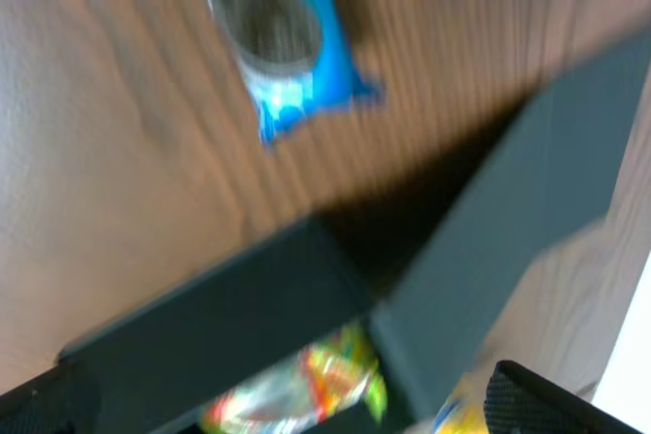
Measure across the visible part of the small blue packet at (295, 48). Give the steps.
Actual size ≈ 3.9 cm
Endpoints: (242, 71), (342, 30)
Apparent size = √((342 - 242)² + (71 - 30)²) = 108 px
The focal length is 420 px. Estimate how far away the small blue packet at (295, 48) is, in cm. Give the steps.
Depth = focal length × actual size / apparent size = 420 × 3.9 / 108 = 15.2 cm
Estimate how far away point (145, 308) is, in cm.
25.7
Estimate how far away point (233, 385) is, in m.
0.206
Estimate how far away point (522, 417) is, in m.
0.081
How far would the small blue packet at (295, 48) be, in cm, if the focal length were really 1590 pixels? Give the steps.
Depth = focal length × actual size / apparent size = 1590 × 3.9 / 108 = 57.4 cm
